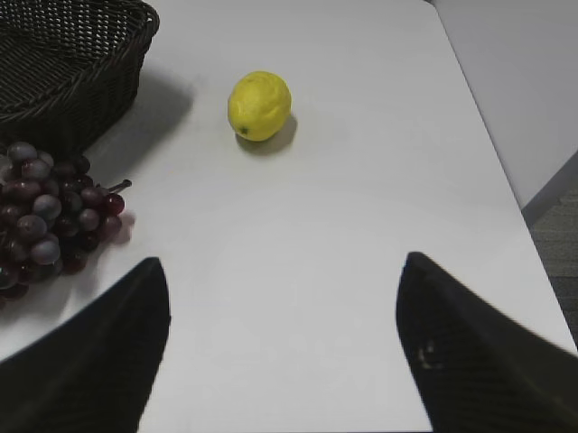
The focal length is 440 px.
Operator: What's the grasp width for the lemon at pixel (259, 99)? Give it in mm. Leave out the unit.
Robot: 58
